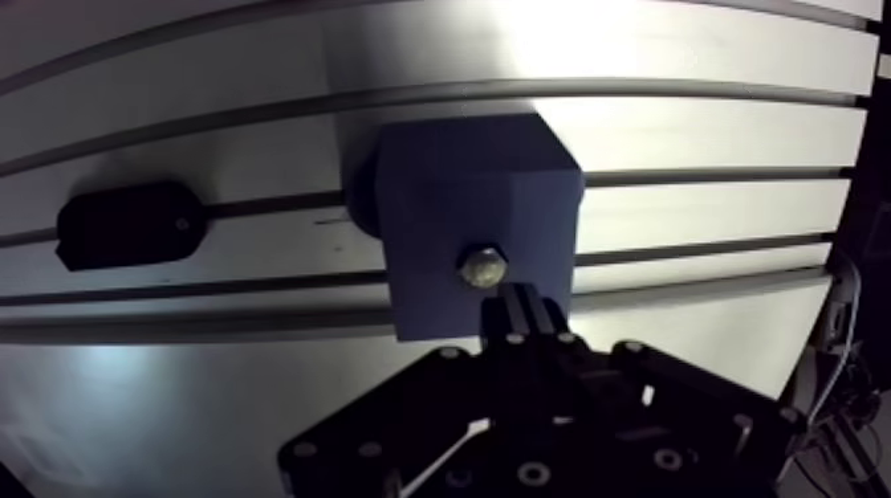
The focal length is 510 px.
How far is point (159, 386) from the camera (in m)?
0.315
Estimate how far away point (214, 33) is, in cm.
20.7
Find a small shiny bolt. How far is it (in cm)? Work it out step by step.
Position in the image: (484, 264)
Opposite edges: (459, 267), (507, 267)
Apparent size = 507 - 459 = 48 px
True size ≈ 1.8 cm
Depth = focal length * true size / apparent size = 510 * 1.8 / 48 = 19.1 cm
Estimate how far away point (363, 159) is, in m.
0.245
